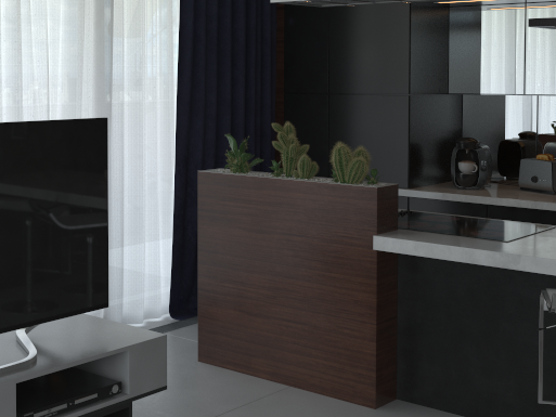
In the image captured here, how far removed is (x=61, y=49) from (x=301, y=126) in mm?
1842

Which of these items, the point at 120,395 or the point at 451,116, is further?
the point at 451,116

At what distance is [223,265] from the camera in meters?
4.73

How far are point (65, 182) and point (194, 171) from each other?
96.5 inches

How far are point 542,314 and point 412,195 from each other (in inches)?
79.3

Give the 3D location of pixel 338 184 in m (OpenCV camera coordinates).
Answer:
(0.27, -0.11, 4.27)

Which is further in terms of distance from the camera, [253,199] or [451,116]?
[451,116]

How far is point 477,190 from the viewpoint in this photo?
5.80 m

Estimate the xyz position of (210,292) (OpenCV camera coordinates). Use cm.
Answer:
(-34, 42, 480)

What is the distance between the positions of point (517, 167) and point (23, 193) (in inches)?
147

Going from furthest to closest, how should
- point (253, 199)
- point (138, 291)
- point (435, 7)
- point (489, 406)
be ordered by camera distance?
point (435, 7), point (138, 291), point (253, 199), point (489, 406)

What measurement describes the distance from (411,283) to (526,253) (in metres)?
0.65

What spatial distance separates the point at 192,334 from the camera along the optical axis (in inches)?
213

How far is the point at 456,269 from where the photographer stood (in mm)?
4168

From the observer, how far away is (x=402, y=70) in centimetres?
573

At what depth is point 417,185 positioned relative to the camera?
5.89 metres

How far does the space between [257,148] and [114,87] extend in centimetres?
126

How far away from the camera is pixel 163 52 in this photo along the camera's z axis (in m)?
5.51

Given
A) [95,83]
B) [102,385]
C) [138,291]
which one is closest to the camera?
[102,385]

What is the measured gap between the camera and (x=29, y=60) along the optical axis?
473 centimetres

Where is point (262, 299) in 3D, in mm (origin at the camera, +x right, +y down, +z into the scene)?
(-75, 427, 4605)

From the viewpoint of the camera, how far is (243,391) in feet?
14.7

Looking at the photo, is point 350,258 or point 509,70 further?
point 509,70
